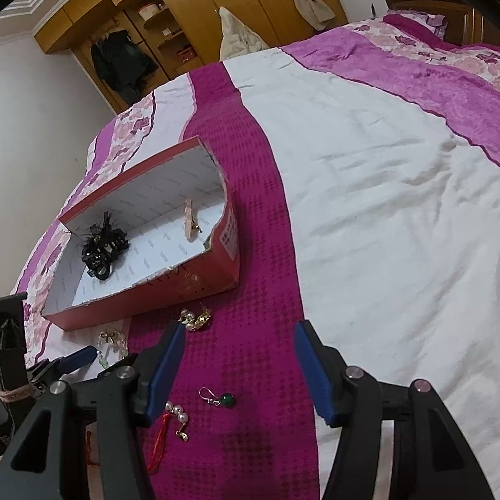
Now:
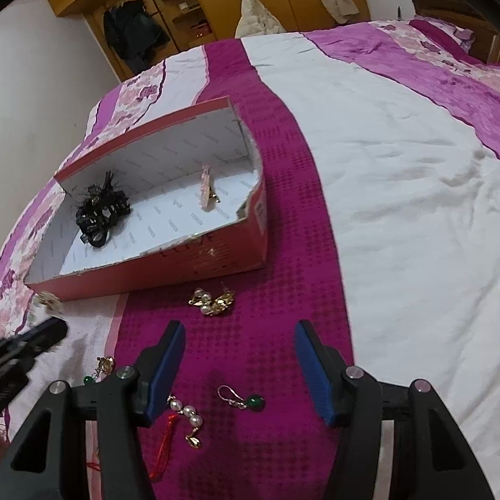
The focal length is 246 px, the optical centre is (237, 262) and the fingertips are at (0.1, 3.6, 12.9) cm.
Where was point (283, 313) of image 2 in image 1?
[250, 324]
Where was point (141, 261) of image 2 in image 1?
[134, 291]
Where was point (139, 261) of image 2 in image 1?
[133, 291]
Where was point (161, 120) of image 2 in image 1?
[145, 163]
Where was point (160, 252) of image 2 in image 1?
[147, 282]
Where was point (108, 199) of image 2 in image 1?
[108, 237]
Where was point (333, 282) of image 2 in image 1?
[292, 294]
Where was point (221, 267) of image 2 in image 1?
[200, 290]
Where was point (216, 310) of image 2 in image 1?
[197, 326]
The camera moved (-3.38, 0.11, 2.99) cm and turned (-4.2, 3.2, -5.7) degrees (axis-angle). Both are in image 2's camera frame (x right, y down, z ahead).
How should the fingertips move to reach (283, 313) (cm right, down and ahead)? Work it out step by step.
Same point in image 1: (250, 324)
Lens distortion: small
With the camera's turn undone = (250, 324) rotated by (4.2, -3.2, 5.7) degrees = (231, 305)
Shift in x = 231 - 283 = -52 px
Pixels from centre = 231 - 237 = -6 px
Depth = (focal length * move right - pixels from centre * move ahead) / shift = (246 * (-3.38) - (-6) * 2.99) / (-52) = (-831.48 - (-17.94)) / (-52) = -813.54 / (-52) = 15.6 cm
Right of the camera = (x - centre x) * depth / focal length = (283 - 237) * 15.6 / 246 = 2.9 cm
Down from the camera = (y - centre y) * depth / focal length = (313 - 262) * 15.6 / 246 = 3.2 cm
Offset = (right, down, depth) - fingertips = (2.9, 3.2, 15.6) - (0.1, 3.6, 12.9) = (2.8, -0.4, 2.7) cm
Would closing now pinch that exact spot? no
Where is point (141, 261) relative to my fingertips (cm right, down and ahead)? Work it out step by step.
Same point in image 1: (134, 291)
Lens distortion: too large to triangulate
Estimated depth: about 16.4 cm
Right of the camera: about -6.8 cm
Down from the camera: about -0.1 cm
Offset = (right, down, depth) - fingertips = (-6.8, -0.1, 16.4) - (0.1, 3.6, 12.9) = (-6.9, -3.7, 3.5) cm
Would closing now pinch that exact spot? no
